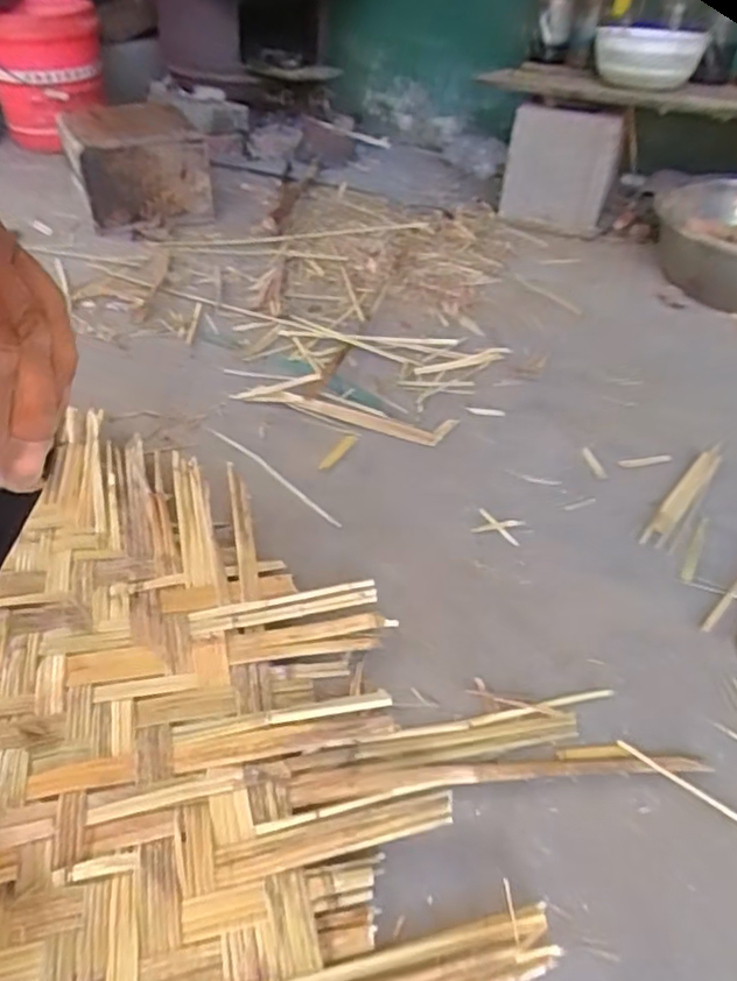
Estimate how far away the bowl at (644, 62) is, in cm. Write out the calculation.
Edge pixels: (594, 48), (702, 57)
Real size: about 18.5 cm
Apparent size = sqrt((702 - 594)^2 + (57 - 48)^2) = 108 px
Focal length: about 720 px
Depth = focal length * real size / apparent size = 720 * 18.5 / 108 = 123.3 cm
